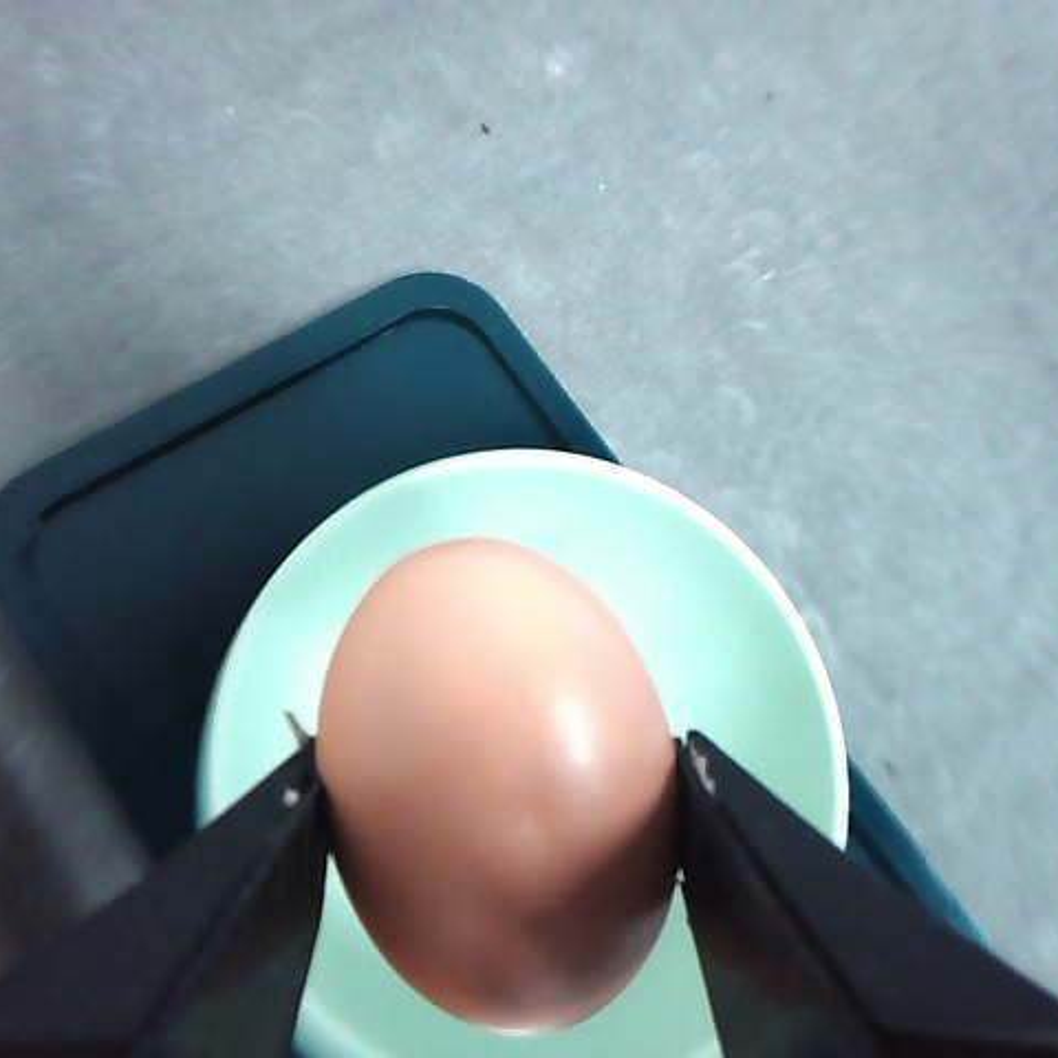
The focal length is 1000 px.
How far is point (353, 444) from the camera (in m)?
0.29
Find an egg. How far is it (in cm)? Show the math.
Location: (497, 750)
Opposite edges: (331, 816), (672, 754)
Size in pixels = sqrt((672 - 331)^2 + (816 - 754)^2) = 347 px
True size: about 4.0 cm
Distance = focal length * true size / size in pixels = 1000 * 4.0 / 347 = 11.5 cm
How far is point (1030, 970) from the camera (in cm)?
27.9
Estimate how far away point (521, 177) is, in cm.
34.2
